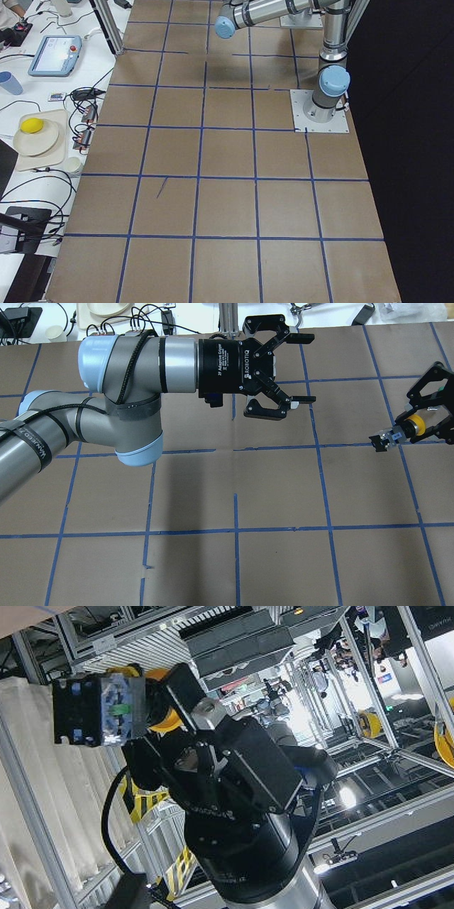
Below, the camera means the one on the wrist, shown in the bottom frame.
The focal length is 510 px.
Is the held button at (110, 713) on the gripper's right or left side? Left.
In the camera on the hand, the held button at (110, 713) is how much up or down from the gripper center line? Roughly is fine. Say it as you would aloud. Three centimetres up.
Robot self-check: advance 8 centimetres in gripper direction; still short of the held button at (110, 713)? Yes.
